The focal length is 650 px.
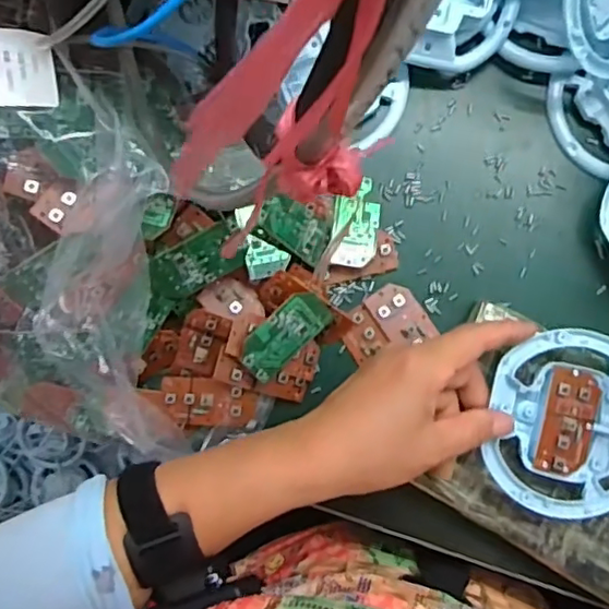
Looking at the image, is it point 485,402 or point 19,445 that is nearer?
point 485,402

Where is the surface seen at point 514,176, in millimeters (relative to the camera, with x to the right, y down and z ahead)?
(135, -83, 419)

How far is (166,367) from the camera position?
0.41 m

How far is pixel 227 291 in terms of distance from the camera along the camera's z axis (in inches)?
15.78

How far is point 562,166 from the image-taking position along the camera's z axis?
420 millimetres

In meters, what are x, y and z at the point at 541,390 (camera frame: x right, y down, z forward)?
(0.139, 0.050, 0.380)

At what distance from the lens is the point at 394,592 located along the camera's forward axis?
38.4 centimetres

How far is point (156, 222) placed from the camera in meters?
0.37

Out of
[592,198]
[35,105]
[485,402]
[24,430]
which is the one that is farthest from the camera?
[24,430]

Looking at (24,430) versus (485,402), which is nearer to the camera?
(485,402)

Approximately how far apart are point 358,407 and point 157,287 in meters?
0.14

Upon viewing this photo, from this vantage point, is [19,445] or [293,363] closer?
[293,363]

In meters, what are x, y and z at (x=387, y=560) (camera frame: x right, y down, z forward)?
(0.058, 0.178, 0.452)

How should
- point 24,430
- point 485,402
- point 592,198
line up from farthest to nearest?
point 24,430 > point 592,198 > point 485,402

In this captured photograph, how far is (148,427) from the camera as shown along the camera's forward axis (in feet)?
1.32

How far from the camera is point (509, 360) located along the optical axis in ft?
1.23

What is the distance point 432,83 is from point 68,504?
33.9 centimetres

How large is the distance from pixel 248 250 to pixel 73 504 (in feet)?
0.56

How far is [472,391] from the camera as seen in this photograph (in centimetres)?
37.4

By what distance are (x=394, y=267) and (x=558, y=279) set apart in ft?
0.34

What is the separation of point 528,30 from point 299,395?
274 mm

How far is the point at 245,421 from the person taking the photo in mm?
410

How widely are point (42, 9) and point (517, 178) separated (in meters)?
0.29
